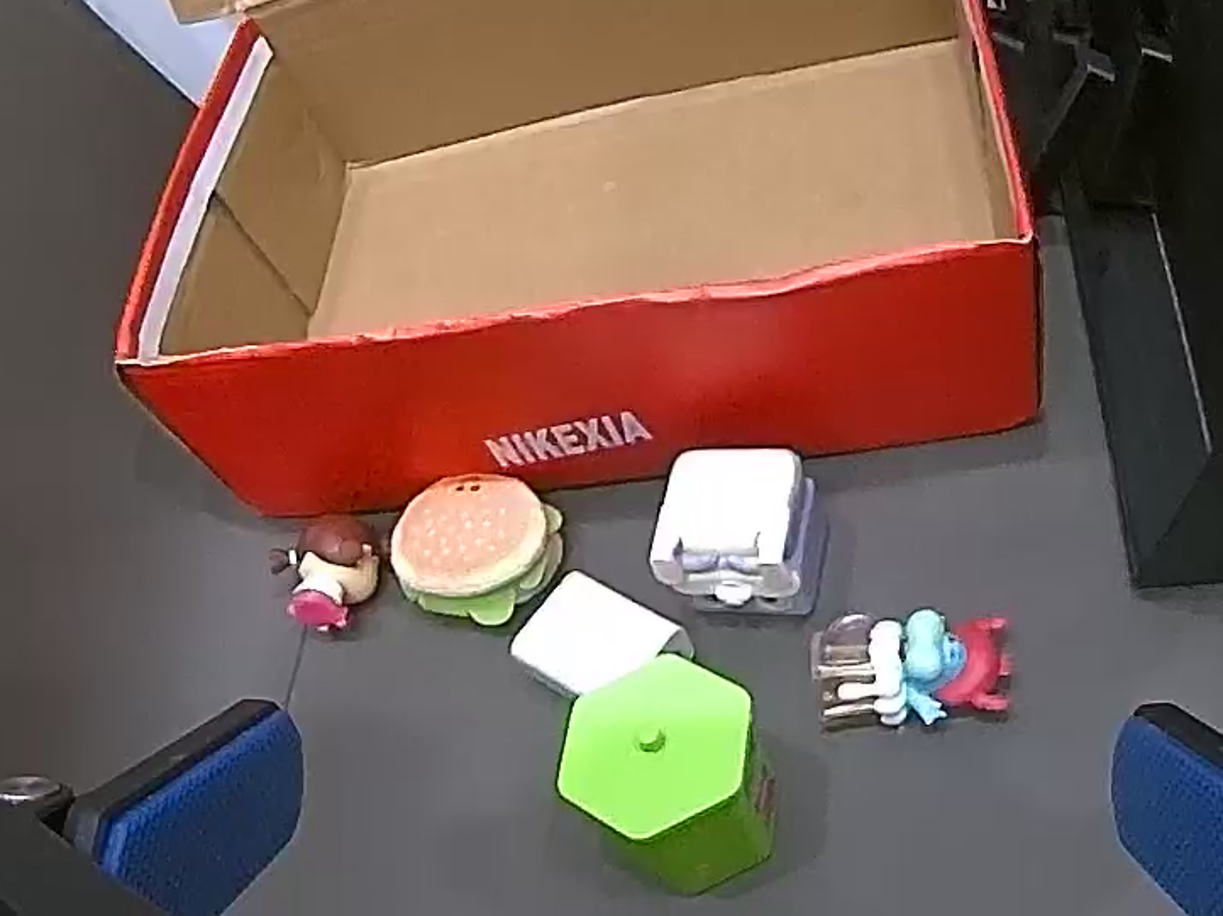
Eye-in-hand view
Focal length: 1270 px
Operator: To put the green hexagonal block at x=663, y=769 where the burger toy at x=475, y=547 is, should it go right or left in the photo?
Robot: left
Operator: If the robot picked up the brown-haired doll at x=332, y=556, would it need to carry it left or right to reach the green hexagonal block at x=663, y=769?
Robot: right
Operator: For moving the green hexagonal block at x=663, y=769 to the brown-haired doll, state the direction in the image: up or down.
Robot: up
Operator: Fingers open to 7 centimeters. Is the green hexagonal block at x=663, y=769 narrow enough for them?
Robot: Yes
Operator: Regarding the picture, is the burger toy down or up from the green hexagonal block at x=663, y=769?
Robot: up
